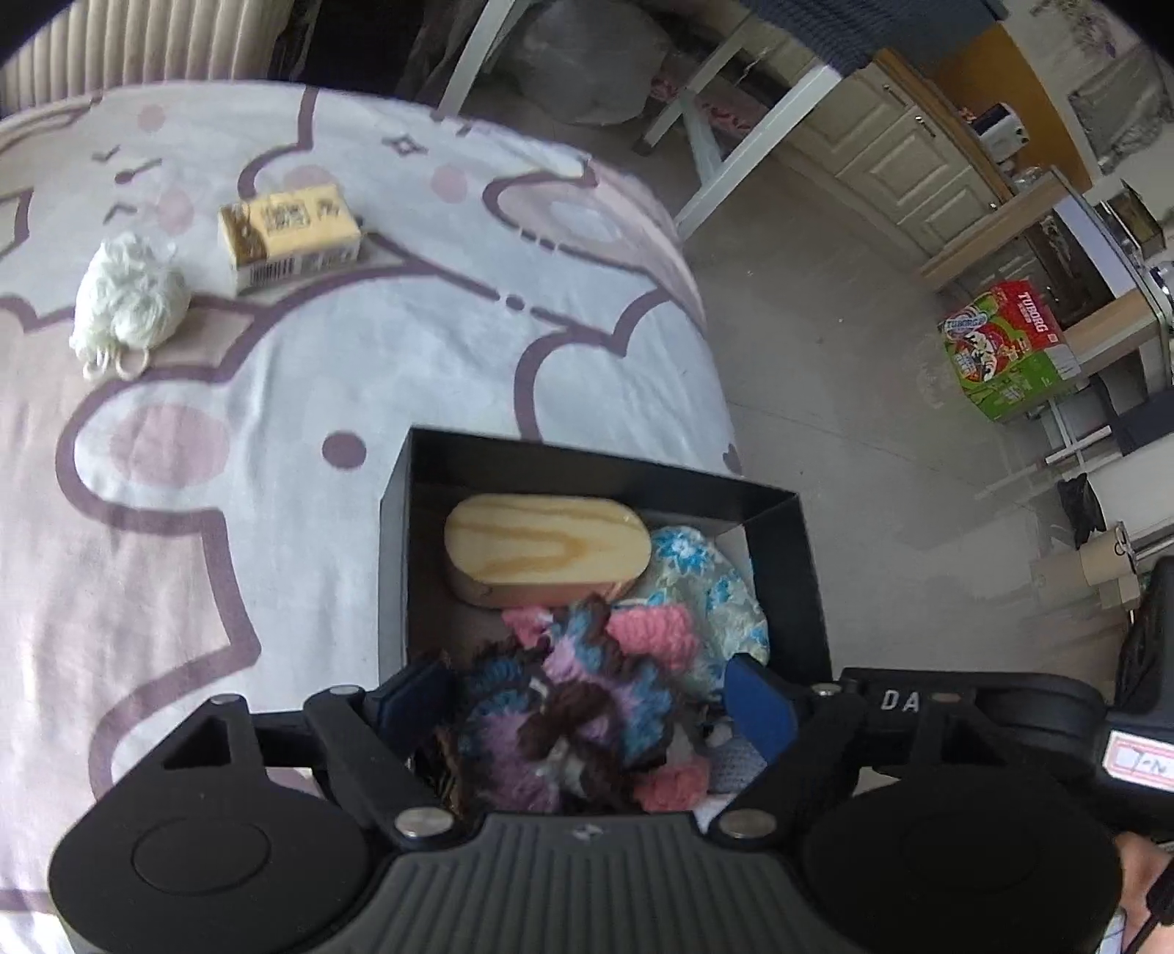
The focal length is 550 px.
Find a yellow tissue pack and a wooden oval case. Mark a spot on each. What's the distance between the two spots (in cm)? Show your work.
Yellow tissue pack: pixel (290, 235), depth ≈ 22.9 cm
Wooden oval case: pixel (547, 555), depth ≈ 23.1 cm
Difference across the image ≈ 21.9 cm
Depth difference = 23.1 - 22.9 = 0.2 cm
Straight-line distance = √(difference across the image² + depth difference²) = √(21.9² + 0.2²) = 21.9 cm
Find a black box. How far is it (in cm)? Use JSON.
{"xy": [397, 529], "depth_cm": 18.0}
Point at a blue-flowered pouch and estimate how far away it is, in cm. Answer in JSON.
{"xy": [705, 588], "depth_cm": 27.4}
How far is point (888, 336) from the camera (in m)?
1.08
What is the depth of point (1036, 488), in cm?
149.5
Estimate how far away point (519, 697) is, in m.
0.18
